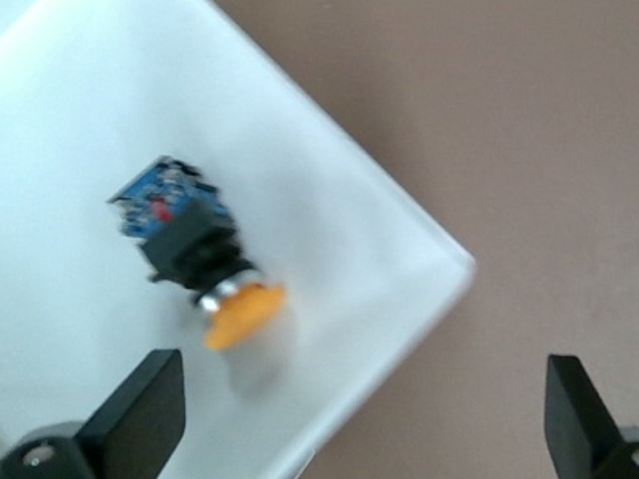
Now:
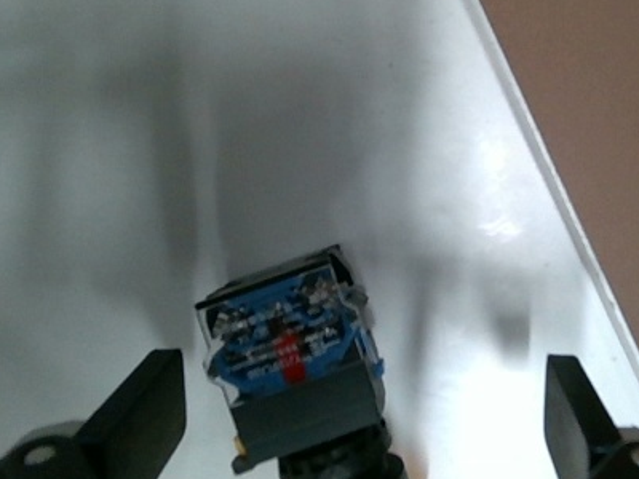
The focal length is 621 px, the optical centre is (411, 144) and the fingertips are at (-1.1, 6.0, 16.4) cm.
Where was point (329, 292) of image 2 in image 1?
[174, 173]
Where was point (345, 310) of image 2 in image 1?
[185, 179]
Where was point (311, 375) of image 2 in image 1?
[174, 216]
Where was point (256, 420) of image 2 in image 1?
[153, 247]
